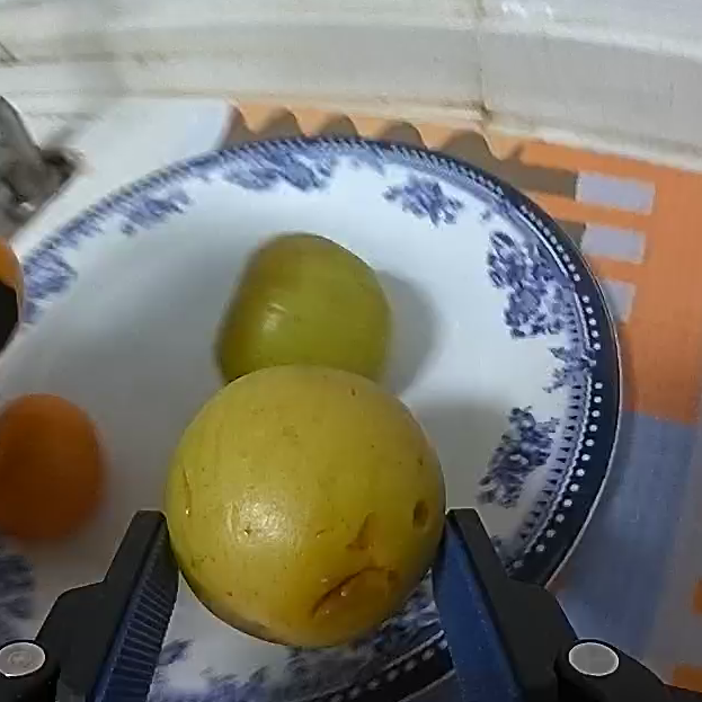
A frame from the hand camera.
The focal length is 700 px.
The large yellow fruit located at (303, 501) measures 4.5 cm across.
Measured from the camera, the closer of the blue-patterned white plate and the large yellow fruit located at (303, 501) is the large yellow fruit.
